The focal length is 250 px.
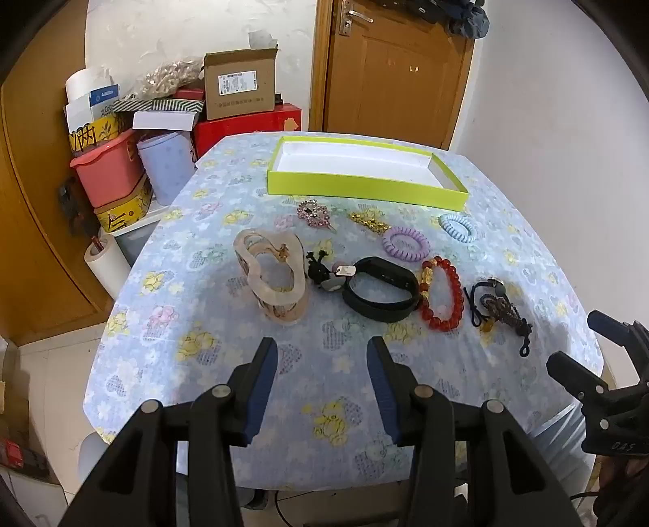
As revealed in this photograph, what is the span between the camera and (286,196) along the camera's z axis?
0.302 metres

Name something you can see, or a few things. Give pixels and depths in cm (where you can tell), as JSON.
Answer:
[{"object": "lime-green tray", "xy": [365, 188], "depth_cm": 29.8}, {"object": "black band", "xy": [381, 288]}, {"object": "floral tablecloth", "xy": [211, 357], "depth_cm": 16.2}]

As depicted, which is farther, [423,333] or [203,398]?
[423,333]

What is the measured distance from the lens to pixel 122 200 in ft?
1.987

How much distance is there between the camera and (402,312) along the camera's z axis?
7.30 inches

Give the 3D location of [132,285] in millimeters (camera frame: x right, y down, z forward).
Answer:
(-185, 7, 195)

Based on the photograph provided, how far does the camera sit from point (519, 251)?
0.275 metres

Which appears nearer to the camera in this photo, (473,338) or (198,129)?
(473,338)

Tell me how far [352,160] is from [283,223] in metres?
0.210

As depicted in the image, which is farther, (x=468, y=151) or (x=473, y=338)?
(x=468, y=151)

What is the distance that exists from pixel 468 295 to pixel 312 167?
287 millimetres

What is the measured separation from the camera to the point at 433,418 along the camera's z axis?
0.202ft

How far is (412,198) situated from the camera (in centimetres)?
30.6

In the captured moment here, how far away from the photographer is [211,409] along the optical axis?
66mm

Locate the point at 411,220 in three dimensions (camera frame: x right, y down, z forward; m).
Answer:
(0.110, -0.072, 0.287)

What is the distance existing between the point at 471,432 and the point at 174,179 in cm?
90.3

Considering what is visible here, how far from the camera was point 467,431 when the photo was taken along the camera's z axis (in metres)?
0.061

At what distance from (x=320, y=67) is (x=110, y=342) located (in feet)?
3.645
